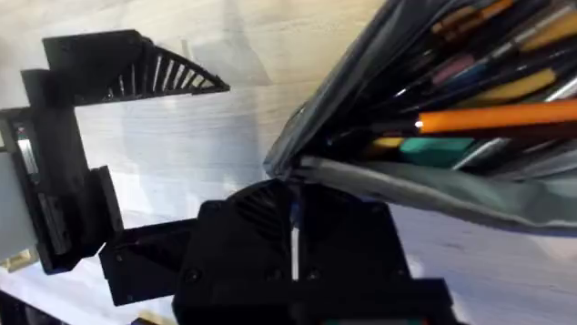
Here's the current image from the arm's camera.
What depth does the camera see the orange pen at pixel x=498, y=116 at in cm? 18.3
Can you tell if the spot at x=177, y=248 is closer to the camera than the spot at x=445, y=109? No.
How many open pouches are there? Just one
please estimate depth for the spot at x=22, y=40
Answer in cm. 45.1
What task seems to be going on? Handling pens in a pouch
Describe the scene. An open grey pouch full of pens and other stationery lies on a pale, wood-grained surface, with a bright orange pen-like item on top. Black gripper parts with ribbed fingers reach in from the left and bottom, and one is right by the pouch.
